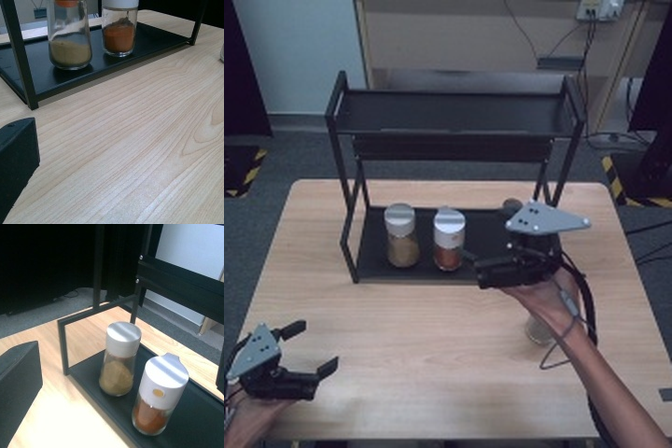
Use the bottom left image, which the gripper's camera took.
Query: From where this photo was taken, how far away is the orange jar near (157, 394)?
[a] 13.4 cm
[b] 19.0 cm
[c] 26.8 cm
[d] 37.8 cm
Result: [c] 26.8 cm
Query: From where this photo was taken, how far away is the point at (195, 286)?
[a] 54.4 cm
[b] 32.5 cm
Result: [b] 32.5 cm
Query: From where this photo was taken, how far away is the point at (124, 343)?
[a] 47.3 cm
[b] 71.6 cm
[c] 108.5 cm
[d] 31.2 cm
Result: [d] 31.2 cm
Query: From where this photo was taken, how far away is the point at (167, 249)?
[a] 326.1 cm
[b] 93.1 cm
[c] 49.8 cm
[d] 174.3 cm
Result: [d] 174.3 cm
